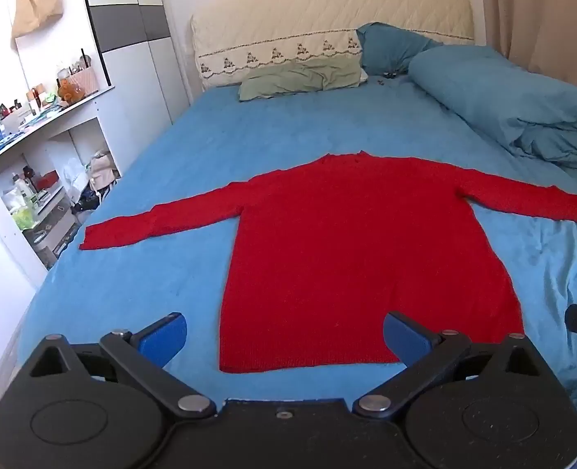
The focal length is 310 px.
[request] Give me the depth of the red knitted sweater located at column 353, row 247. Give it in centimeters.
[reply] 48.4 cm
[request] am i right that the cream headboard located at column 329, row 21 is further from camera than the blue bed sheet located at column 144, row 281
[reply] yes
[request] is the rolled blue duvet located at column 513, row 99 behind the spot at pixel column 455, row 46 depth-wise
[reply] no
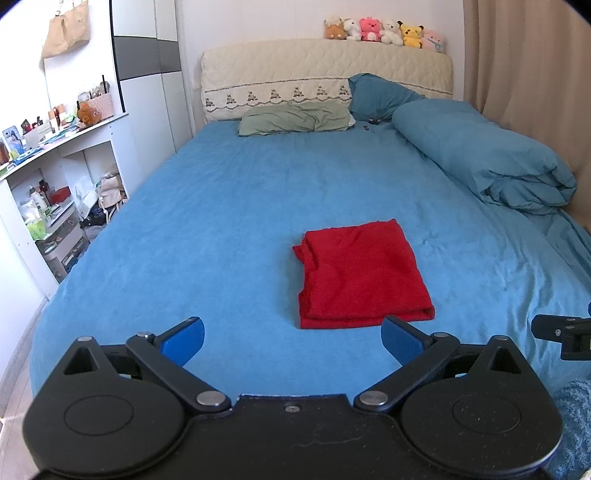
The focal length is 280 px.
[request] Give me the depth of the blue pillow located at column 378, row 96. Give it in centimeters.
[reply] 144.1 cm
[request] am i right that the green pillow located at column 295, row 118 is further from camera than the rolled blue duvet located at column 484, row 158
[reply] yes
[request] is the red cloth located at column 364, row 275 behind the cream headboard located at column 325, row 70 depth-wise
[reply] no
